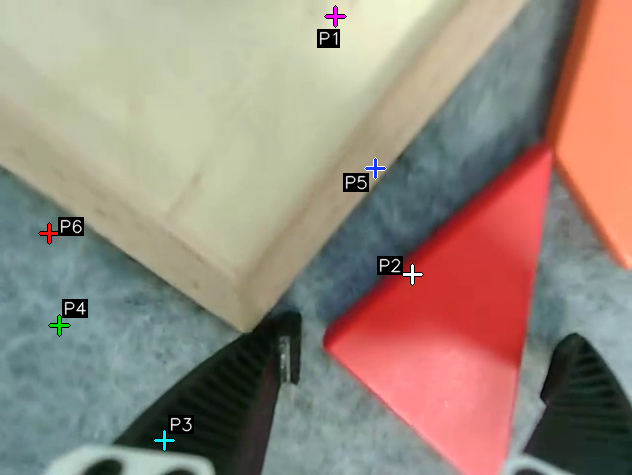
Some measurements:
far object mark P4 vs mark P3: mark P4
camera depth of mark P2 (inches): 4.1
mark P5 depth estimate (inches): 3.8
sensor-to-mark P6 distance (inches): 4.3
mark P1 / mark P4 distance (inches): 4.0
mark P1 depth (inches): 3.7
